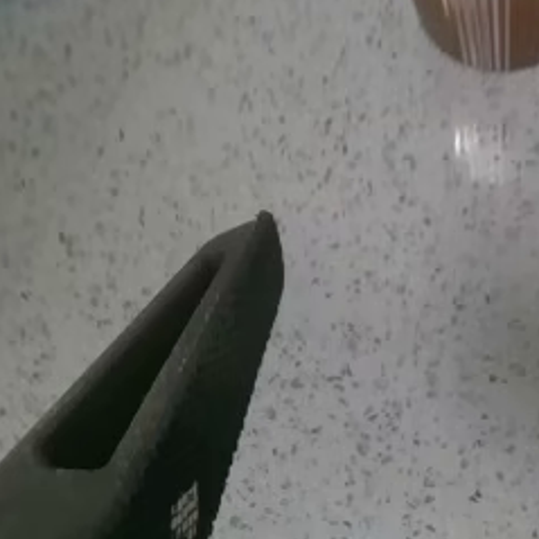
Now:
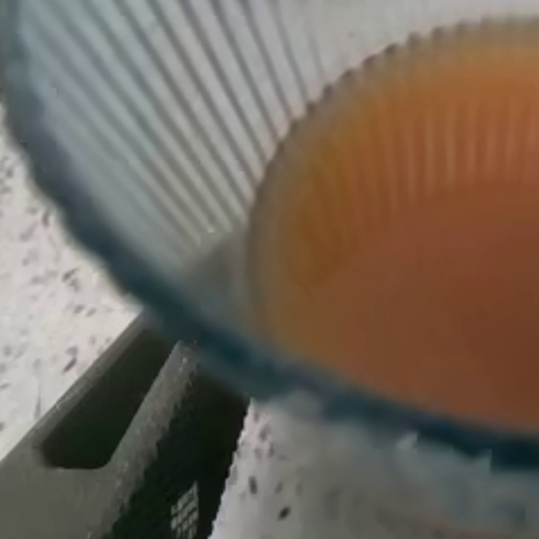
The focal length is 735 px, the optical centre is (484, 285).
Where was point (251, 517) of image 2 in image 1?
[378, 56]
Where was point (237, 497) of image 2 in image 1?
[371, 47]
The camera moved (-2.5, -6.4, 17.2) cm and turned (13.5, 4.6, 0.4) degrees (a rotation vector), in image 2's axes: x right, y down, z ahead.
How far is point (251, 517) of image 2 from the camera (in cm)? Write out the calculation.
Match in image 1: (378, 56)
Lens distortion: small
Corrected for the turn = (378, 56) rotated by (-13.5, -4.6, -0.4) degrees = (322, 235)
Disparity in y = 235 - 517 = -282 px
Pixels from centre = 235 - 285 = -50 px
Depth = (focal length · move down - pixels from centre · move ahead) / disparity = (735 · (-6.4) - (-50) · 17.2) / (-282) = (-4704 - (-860)) / (-282) = -3844 / (-282) = 13.6 cm
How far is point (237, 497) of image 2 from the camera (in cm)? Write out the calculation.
Match in image 1: (371, 47)
Lens distortion: small
Corrected for the turn = (371, 47) rotated by (-13.5, -4.6, -0.4) degrees = (315, 227)
Disparity in y = 227 - 497 = -270 px
Pixels from centre = 227 - 285 = -58 px
Depth = (focal length · move down - pixels from centre · move ahead) / disparity = (735 · (-6.4) - (-58) · 17.2) / (-270) = (-4704 - (-997.6)) / (-270) = -3706.4 / (-270) = 13.7 cm
